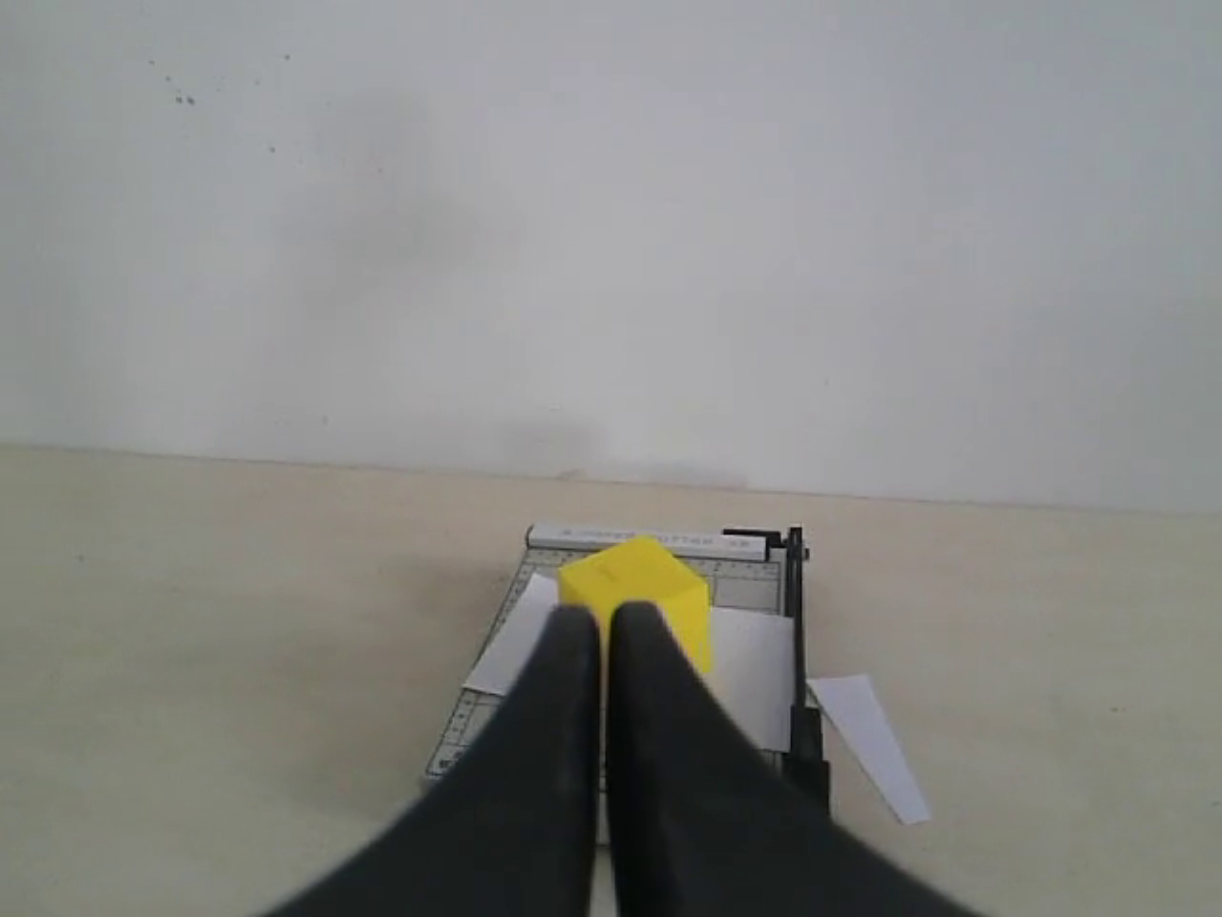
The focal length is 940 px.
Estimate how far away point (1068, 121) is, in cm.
60.8
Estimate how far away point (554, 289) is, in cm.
74.0
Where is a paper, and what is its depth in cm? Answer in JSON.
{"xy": [850, 705], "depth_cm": 55.6}
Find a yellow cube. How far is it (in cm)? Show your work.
Location: (634, 572)
Edges: (558, 579), (709, 613)
Size in pixels = sqrt((709 - 558)^2 + (613 - 579)^2) = 155 px
True size: about 8.4 cm
Depth = focal length * true size / size in pixels = 940 * 8.4 / 155 = 50.9 cm
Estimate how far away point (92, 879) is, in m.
0.479
